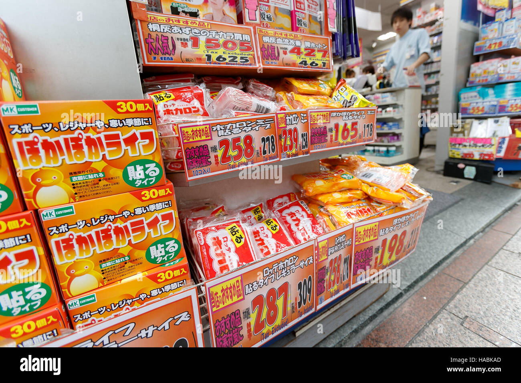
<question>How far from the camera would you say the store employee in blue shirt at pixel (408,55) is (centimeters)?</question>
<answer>About 305.1 centimeters.</answer>
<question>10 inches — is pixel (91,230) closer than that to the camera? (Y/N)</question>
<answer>N</answer>
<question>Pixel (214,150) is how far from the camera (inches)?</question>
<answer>The camera is 30.3 inches from pixel (214,150).</answer>
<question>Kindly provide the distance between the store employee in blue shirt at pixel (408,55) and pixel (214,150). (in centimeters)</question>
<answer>I'd say 310.3 centimeters.</answer>
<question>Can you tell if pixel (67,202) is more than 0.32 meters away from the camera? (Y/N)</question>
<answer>Y</answer>
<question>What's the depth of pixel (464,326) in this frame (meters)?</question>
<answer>Looks like 1.157 meters.</answer>
